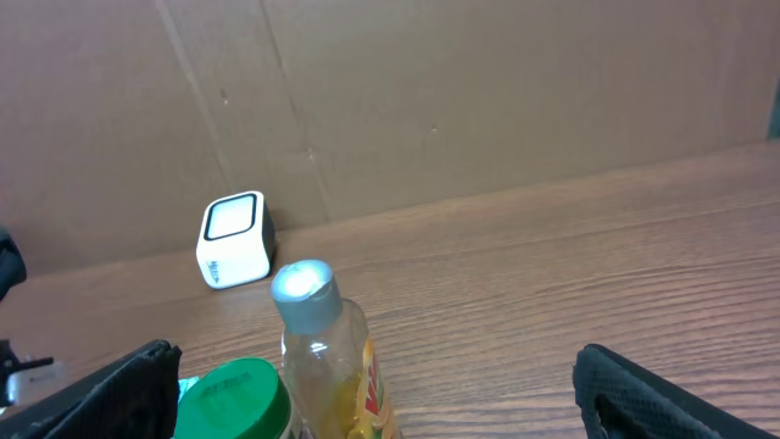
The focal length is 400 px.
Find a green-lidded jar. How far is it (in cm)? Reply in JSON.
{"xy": [234, 406], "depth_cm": 23.3}
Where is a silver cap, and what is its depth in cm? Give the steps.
Pixel: (305, 290)
Edges: (295, 262), (318, 332)
Apparent size = √((318 − 295)² + (332 − 262)²) = 74 px
Actual size ≈ 3.5 cm
Distance = focal length × actual size / apparent size = 400 × 3.5 / 74 = 18.9 cm
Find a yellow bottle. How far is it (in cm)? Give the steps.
Pixel: (329, 357)
Edges: (284, 370), (372, 342)
Apparent size = √((372 − 284)² + (370 − 342)²) = 92 px
Actual size ≈ 4.7 cm
Distance = focal length × actual size / apparent size = 400 × 4.7 / 92 = 20.4 cm
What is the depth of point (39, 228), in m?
0.713
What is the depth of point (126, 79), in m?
0.584
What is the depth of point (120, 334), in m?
0.489
